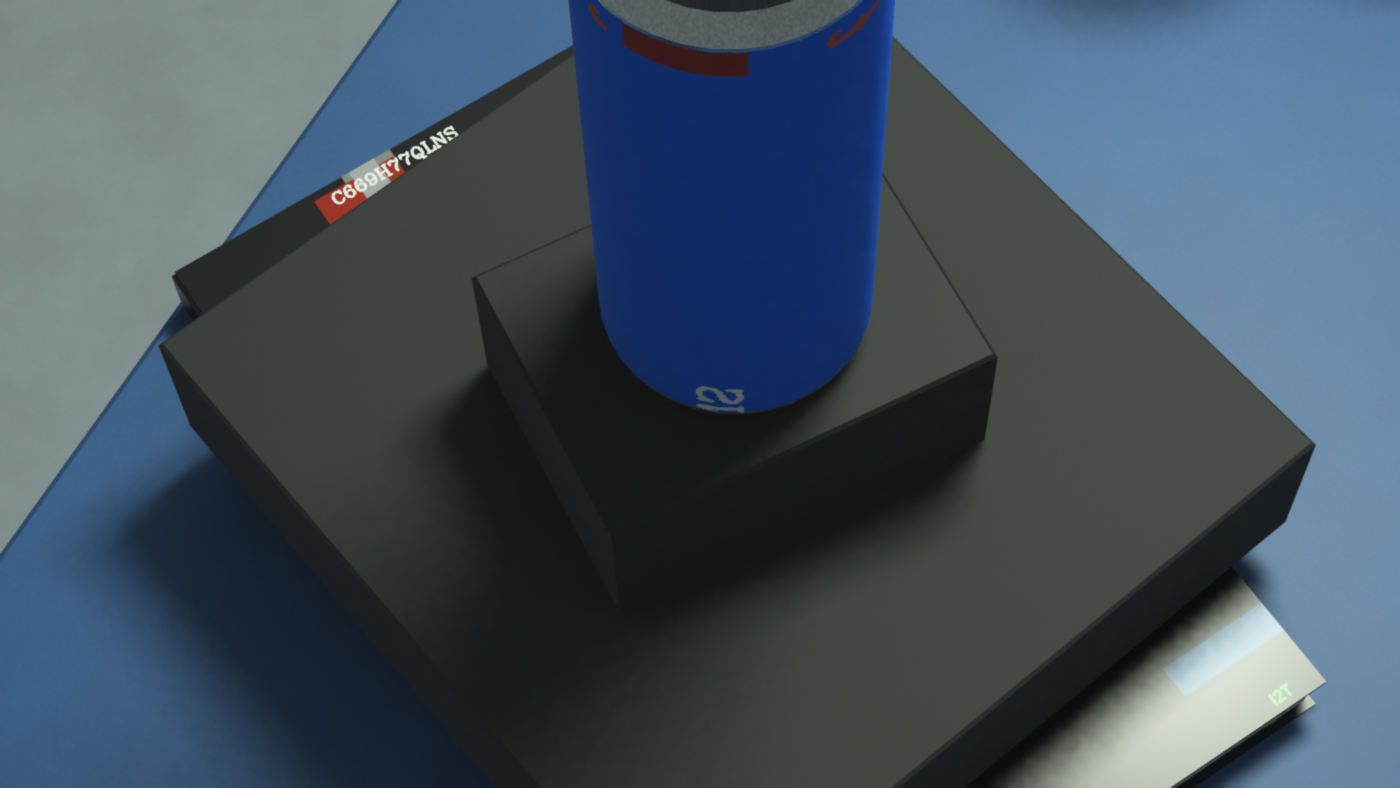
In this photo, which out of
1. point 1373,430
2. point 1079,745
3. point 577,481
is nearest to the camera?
point 577,481

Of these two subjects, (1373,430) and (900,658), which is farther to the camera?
(1373,430)

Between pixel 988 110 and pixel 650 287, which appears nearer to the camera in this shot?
pixel 650 287

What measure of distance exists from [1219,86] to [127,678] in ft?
0.953

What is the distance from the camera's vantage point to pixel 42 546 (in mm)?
656

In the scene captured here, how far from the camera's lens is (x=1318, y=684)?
2.037ft

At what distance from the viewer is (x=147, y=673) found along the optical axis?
0.642 metres

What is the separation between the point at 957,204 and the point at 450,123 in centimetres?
13.0

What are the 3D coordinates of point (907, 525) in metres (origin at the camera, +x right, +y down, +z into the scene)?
(0.042, 0.027, 0.595)

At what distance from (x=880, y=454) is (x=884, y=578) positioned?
1.03 inches

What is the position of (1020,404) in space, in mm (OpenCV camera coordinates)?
(66, 2, 606)

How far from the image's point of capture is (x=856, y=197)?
1.660 feet

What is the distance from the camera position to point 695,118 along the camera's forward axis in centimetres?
46.5

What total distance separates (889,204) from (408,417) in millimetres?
109

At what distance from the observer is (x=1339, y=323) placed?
67.5 cm

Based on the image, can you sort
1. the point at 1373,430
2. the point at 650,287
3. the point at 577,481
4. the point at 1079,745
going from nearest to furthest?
1. the point at 650,287
2. the point at 577,481
3. the point at 1079,745
4. the point at 1373,430

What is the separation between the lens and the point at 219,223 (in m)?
1.490

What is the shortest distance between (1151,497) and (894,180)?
0.295 ft

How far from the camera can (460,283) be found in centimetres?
62.1

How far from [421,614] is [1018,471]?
124 mm

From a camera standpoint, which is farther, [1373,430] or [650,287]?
[1373,430]

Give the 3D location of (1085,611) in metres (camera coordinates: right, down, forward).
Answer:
(0.077, 0.043, 0.586)

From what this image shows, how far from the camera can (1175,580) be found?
60.5cm
